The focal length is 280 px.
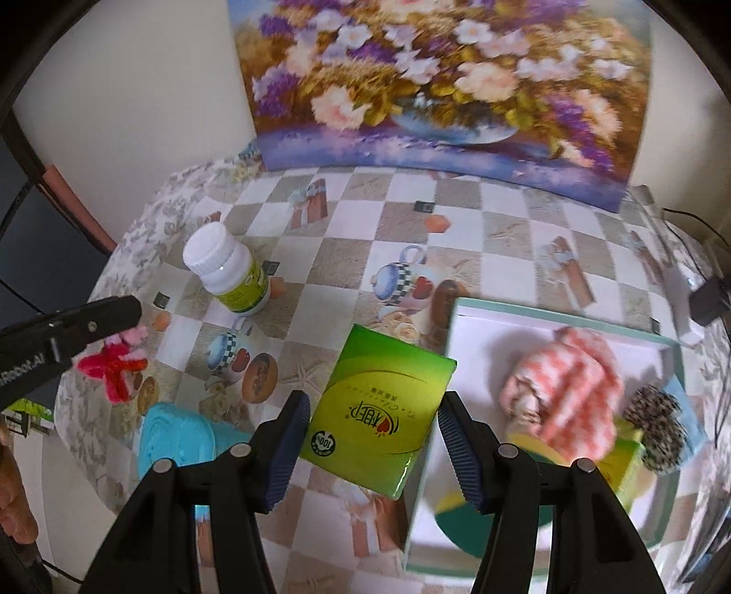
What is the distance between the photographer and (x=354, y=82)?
0.903ft

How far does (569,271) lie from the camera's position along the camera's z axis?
259 mm

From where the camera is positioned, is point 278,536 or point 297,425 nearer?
point 297,425

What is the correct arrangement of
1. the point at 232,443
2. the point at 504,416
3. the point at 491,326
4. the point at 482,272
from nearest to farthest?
1. the point at 232,443
2. the point at 504,416
3. the point at 491,326
4. the point at 482,272

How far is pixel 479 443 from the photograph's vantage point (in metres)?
0.08

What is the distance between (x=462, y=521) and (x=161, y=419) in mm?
237

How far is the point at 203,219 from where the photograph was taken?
1.222 ft

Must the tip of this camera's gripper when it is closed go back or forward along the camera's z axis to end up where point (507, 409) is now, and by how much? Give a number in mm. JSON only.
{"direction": "forward", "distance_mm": 73}

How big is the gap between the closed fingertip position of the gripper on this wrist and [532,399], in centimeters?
14.1

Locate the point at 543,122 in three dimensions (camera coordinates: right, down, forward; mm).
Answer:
(225, -260, 243)

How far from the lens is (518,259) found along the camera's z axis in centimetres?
27.5

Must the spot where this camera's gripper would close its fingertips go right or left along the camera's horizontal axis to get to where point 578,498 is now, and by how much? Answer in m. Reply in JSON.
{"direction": "right", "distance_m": 0.054}

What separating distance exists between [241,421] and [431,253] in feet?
0.87

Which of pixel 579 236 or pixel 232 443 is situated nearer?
pixel 232 443

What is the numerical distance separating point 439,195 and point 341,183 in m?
0.14

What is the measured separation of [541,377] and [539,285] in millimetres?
120

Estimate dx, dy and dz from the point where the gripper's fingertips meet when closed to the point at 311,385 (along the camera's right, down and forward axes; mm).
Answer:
(-56, 23, 125)

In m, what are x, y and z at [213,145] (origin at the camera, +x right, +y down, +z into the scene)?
(-0.350, -0.392, 0.462)

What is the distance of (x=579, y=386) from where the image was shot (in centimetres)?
17.0

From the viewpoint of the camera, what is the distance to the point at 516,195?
1.044 ft

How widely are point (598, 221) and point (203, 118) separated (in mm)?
753

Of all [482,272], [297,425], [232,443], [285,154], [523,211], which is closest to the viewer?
[297,425]

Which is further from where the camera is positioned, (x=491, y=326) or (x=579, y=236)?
(x=579, y=236)

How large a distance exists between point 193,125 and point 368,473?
70.5 centimetres

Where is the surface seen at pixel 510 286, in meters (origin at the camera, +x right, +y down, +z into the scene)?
(0.145, -0.037, 0.264)

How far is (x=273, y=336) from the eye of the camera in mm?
282

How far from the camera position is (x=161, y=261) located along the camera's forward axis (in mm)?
374
